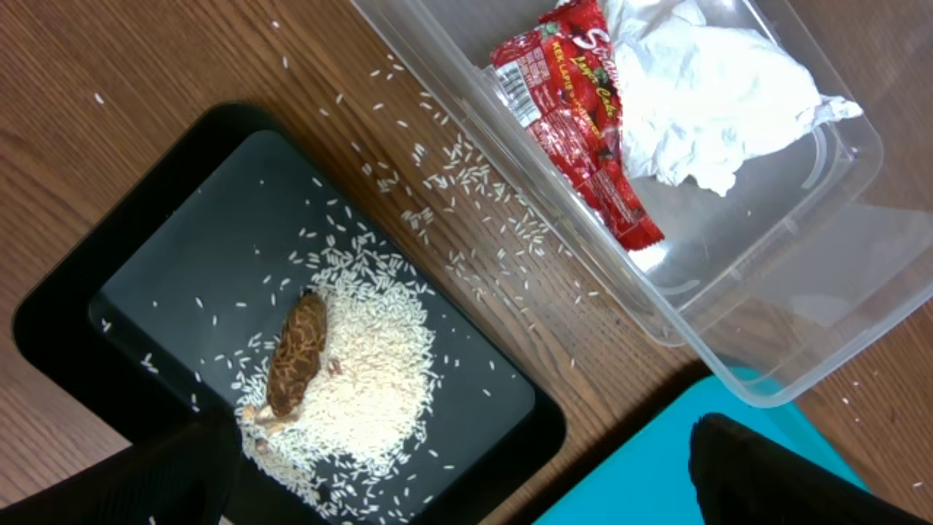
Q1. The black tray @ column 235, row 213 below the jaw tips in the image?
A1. no

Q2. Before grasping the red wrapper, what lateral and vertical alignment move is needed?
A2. right by 45 millimetres, then up by 57 millimetres

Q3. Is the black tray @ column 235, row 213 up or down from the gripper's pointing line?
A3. down

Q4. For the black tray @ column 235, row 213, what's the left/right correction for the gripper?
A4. left by 139 millimetres

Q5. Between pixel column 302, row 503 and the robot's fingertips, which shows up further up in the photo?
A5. the robot's fingertips

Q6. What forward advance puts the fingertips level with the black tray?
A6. about 195 millimetres

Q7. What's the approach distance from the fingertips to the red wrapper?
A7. about 195 millimetres

